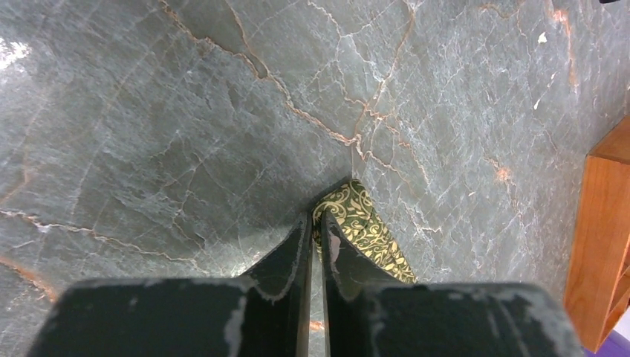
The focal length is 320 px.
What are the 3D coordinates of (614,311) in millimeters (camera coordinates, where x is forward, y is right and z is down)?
(482, 445, 199)

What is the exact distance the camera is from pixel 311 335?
184mm

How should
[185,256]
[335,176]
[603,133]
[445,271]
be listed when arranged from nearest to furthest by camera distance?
[185,256], [335,176], [445,271], [603,133]

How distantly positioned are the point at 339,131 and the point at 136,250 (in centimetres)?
9.5

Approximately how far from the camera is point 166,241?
121mm

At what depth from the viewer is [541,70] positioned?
226mm

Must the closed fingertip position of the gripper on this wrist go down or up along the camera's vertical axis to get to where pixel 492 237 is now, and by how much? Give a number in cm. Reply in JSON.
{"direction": "down", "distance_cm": 3.1}

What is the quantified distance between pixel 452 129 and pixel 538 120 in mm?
108

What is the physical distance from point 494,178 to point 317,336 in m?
0.169

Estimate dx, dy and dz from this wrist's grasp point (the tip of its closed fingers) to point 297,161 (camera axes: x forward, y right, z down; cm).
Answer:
(-0.8, -0.8, -2.6)

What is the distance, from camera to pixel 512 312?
32 millimetres

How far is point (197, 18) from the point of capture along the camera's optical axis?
0.103 meters

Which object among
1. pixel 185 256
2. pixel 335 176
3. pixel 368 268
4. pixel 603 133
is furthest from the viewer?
pixel 603 133

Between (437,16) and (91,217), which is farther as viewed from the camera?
(437,16)

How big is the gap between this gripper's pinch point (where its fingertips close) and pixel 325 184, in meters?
0.018

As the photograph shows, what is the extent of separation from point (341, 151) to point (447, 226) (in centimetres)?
11.8

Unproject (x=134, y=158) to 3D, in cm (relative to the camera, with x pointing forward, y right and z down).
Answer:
(10.6, -6.2, -0.7)

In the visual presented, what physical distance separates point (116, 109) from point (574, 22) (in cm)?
29.3

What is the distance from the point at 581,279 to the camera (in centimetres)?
41.6

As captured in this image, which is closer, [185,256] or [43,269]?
[43,269]

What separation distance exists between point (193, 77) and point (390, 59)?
0.294ft

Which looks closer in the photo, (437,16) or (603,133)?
(437,16)

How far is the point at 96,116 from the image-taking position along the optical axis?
0.318 ft

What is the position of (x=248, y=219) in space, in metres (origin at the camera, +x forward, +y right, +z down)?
(0.138, -0.031, 0.017)

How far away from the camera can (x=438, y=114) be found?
0.595 ft

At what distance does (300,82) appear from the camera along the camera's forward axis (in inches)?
5.11

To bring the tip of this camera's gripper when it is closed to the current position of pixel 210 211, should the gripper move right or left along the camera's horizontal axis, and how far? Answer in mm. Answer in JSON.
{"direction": "left", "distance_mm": 41}
